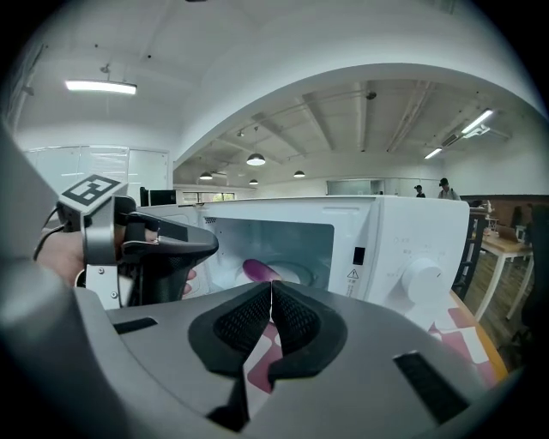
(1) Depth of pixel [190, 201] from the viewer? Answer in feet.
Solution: 17.7 feet
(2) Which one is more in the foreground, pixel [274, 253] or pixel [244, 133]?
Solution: pixel [274, 253]
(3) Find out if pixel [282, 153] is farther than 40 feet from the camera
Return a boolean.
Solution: false
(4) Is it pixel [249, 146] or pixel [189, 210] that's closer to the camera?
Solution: pixel [189, 210]
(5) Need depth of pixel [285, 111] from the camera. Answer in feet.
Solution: 9.5 feet
